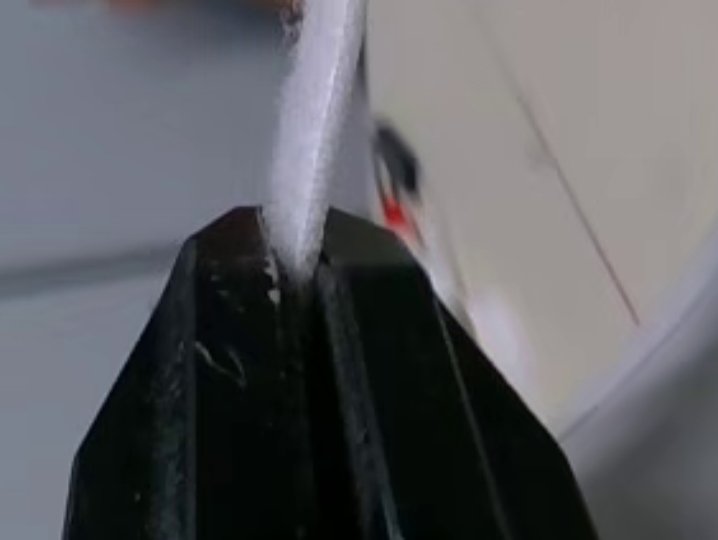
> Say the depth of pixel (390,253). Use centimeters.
8.0cm.
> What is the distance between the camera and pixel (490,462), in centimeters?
6.7cm.
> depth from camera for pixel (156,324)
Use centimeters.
7.2cm.
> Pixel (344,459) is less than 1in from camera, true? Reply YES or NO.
NO.
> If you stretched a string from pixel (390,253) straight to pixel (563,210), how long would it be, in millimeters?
313mm.
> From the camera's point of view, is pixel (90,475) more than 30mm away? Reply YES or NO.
YES.
